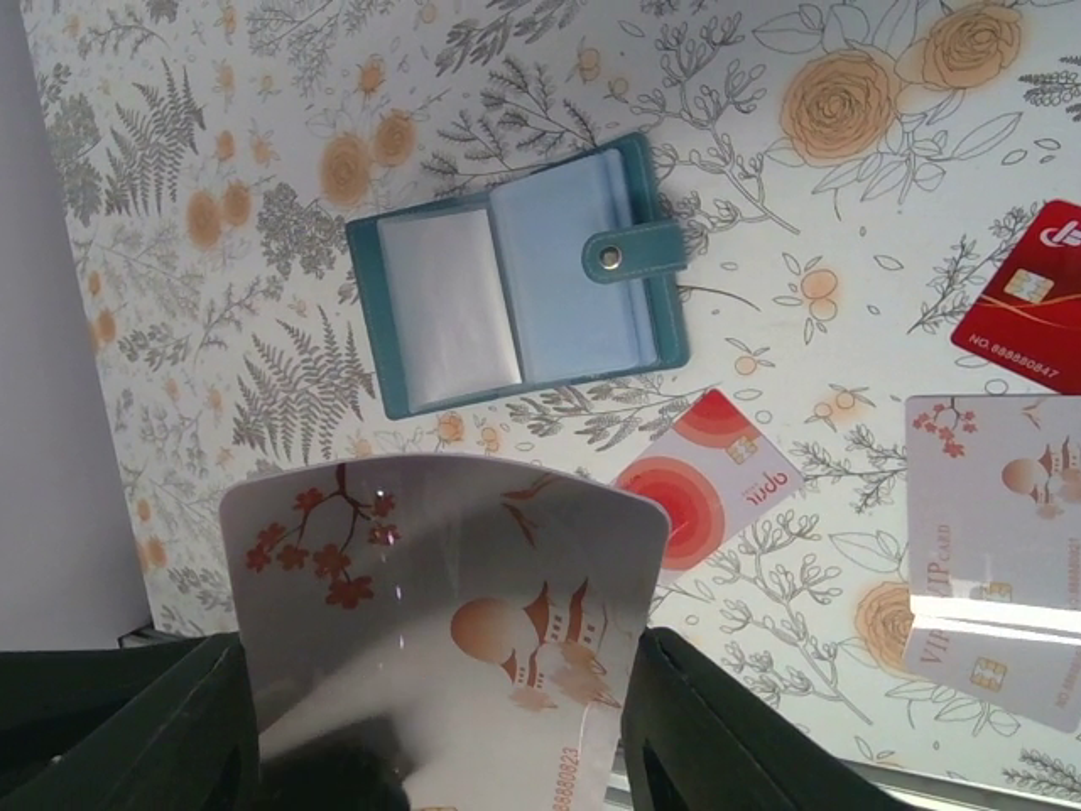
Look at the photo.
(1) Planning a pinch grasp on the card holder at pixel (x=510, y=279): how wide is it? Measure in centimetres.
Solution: 10.0
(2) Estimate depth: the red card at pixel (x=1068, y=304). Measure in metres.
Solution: 0.237
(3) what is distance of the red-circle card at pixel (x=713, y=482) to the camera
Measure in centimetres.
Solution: 32.1
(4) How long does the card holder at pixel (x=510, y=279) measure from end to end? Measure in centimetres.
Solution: 15.7
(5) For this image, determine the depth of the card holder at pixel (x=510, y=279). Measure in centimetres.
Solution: 35.2
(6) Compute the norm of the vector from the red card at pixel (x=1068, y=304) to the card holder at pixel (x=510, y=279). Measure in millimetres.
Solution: 209
